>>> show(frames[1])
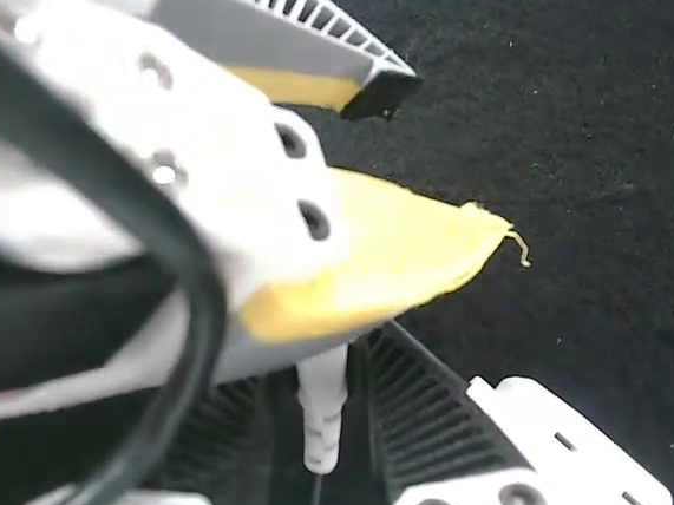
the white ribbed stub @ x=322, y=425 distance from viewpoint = 119 mm
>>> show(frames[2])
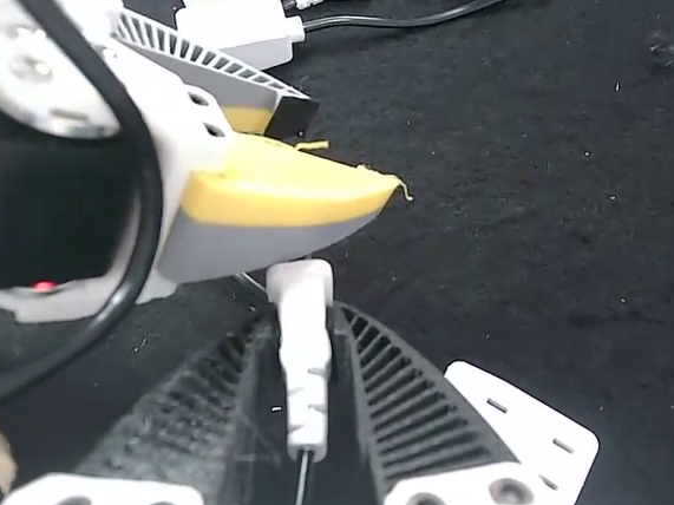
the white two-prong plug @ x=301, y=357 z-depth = 117 mm
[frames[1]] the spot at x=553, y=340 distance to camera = 163 mm
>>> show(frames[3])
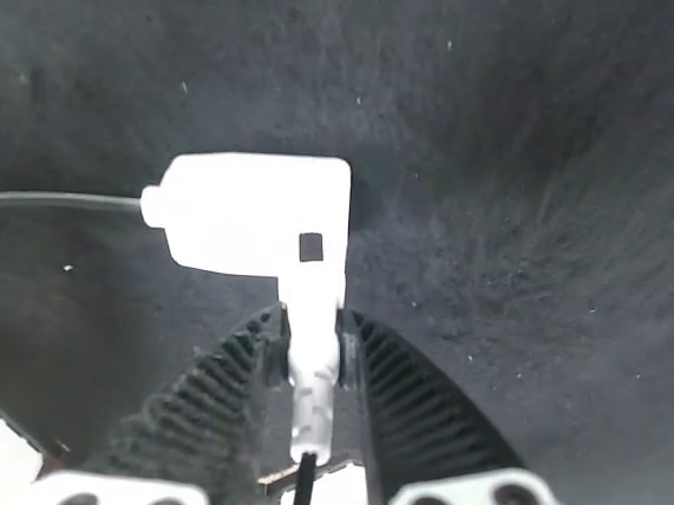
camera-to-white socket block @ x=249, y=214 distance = 135 mm
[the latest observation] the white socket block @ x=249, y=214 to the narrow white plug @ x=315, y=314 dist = 30 mm
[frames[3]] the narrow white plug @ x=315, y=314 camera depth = 129 mm
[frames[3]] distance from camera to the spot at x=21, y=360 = 212 mm
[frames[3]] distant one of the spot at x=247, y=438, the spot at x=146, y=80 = The spot at x=146, y=80
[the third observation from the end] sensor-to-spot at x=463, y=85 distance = 174 mm
